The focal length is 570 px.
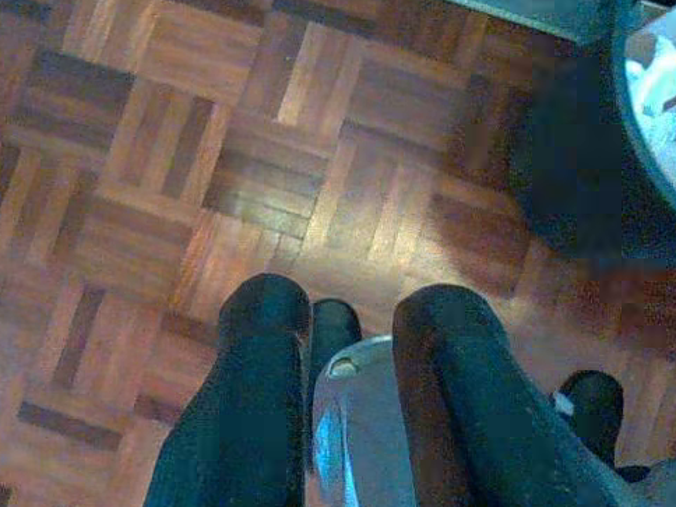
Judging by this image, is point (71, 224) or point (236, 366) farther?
point (71, 224)

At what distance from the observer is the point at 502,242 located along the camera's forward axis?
64.1 centimetres

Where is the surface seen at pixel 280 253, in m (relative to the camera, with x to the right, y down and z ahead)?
(-0.065, 0.001, 0.632)

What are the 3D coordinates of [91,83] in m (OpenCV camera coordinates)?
(-0.283, -0.195, 0.645)

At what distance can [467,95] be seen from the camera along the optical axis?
0.656 meters

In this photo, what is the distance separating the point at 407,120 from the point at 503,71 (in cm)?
12.3

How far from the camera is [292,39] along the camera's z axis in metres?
0.655

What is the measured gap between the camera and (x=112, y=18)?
25.68 inches

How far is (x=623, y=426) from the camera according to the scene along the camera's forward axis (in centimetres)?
62.7

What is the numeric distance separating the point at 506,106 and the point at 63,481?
652 mm

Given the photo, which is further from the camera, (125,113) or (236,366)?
(125,113)

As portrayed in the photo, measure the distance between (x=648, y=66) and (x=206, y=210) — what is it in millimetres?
445

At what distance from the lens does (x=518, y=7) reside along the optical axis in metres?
0.636

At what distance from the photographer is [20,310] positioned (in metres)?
0.620

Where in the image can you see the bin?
(643,154)

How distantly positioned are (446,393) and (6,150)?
0.702 meters

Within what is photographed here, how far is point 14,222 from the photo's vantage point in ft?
2.062
